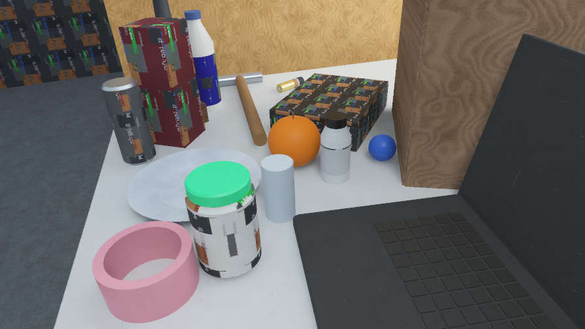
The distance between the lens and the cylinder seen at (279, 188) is 46.5 cm.
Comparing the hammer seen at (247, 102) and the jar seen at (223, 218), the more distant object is the hammer.
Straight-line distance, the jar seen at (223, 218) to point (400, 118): 36.6 cm.
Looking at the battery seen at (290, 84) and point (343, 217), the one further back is the battery seen at (290, 84).
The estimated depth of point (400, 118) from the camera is 61.7 cm.
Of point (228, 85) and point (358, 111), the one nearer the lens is point (358, 111).
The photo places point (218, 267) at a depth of 40.4 cm.
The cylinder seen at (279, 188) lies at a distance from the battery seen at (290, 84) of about 47.2 cm.
